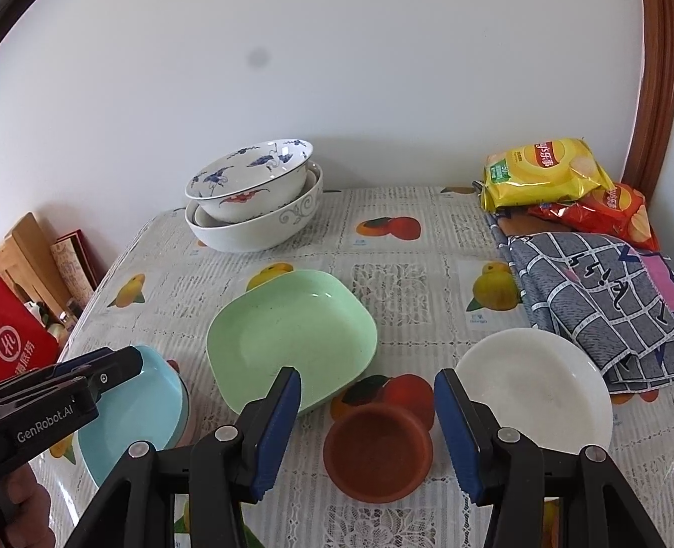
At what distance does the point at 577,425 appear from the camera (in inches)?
5.74

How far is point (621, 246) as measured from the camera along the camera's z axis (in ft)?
0.784

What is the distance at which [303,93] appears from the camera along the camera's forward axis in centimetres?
41.3

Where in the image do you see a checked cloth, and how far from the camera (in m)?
(612, 301), 0.218 m

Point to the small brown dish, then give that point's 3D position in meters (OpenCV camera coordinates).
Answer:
[379, 449], at (0.028, 0.120, 0.187)

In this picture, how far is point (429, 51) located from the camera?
34.9 cm

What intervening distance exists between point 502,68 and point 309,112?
307mm

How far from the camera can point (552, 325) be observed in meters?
0.222

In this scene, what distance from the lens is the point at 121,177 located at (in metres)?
0.519

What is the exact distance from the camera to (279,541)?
0.155 metres

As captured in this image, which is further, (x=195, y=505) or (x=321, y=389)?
(x=321, y=389)

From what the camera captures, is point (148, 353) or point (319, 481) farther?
point (148, 353)

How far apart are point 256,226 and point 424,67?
330 mm

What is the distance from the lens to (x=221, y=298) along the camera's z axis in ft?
1.123

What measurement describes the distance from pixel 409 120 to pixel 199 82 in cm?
35.2

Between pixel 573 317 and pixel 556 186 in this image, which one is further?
pixel 556 186

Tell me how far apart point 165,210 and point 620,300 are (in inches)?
29.54

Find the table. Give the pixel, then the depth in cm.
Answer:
(402,546), 14.3 cm

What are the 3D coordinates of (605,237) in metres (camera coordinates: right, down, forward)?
(0.313, -0.052, 0.260)

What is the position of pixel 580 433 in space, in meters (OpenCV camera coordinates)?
(0.164, 0.107, 0.139)

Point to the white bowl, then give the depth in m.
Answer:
[537,391], 0.183 m
